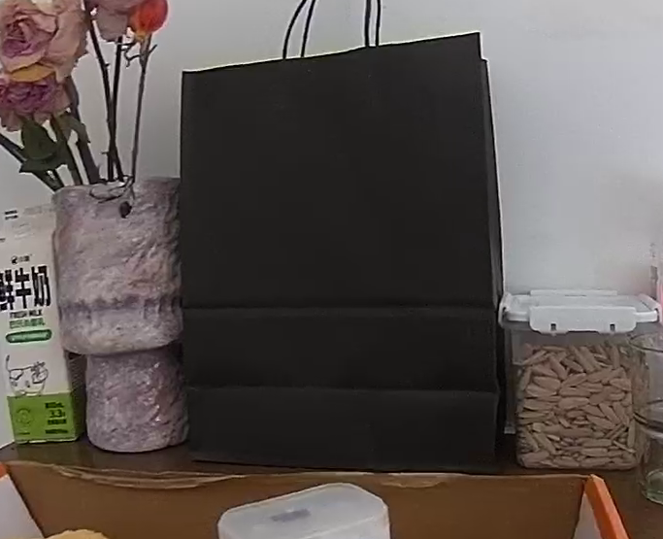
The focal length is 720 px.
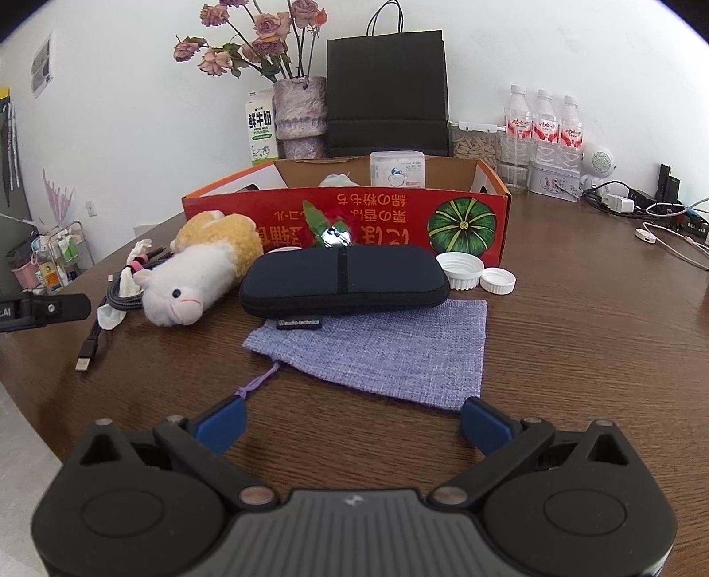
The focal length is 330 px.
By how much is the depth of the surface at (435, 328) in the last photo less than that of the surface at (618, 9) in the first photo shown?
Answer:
0.358 m.
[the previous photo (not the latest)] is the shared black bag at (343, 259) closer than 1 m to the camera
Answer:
Yes.
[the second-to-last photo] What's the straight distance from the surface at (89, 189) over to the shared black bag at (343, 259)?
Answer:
0.226 m.
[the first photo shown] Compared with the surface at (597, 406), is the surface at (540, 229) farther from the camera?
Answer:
Yes.
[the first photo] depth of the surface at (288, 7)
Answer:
0.650 m.
